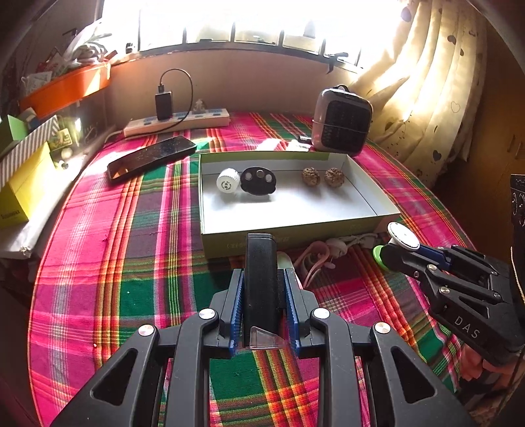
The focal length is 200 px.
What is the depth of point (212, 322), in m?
0.073
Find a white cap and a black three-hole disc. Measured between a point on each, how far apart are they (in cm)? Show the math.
White cap: at (227, 179), depth ≈ 23.8 cm
Black three-hole disc: at (258, 180), depth ≈ 25.3 cm
Gap in the image plane ≈ 3.8 cm
Depth gap = 25.3 − 23.8 = 1.5 cm
Total distance = √(gap in the image plane² + depth gap²) = √(3.8² + 1.5²) = 4.1 cm
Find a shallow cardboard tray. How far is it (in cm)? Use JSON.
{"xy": [295, 230], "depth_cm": 18.1}
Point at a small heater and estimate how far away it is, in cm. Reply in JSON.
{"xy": [341, 122], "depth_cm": 32.7}
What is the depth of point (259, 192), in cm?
25.2
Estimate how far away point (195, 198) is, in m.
0.244
